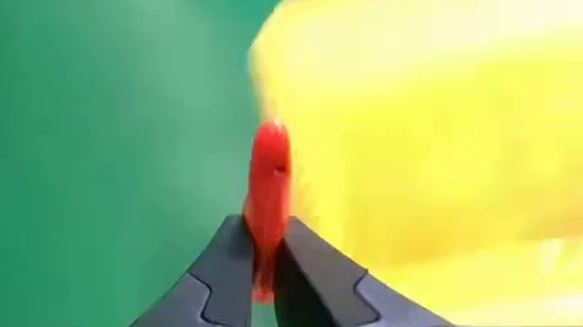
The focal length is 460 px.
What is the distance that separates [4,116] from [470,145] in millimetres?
229

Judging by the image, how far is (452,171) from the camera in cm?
20.5

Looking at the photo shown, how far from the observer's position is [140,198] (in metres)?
0.21

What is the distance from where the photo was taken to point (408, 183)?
0.20 metres

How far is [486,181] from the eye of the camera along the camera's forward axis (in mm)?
203

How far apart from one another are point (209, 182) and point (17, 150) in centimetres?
10.5

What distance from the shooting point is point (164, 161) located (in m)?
0.22

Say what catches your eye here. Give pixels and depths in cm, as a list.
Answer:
- yellow basket (455, 123): 20.7 cm

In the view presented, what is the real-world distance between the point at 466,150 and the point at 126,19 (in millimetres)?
177

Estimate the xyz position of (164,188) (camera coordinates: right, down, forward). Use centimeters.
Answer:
(-6.2, 1.2, 21.6)

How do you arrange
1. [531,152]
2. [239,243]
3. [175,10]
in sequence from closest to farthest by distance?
[239,243], [531,152], [175,10]

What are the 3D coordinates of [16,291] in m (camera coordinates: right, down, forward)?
(-0.136, 0.063, 0.210)

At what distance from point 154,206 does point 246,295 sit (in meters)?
0.16

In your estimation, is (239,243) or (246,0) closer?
(239,243)

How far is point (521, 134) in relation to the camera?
20.5 cm

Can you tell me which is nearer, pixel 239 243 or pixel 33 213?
pixel 239 243

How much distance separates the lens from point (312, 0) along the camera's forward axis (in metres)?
0.23

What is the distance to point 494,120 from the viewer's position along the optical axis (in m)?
0.21
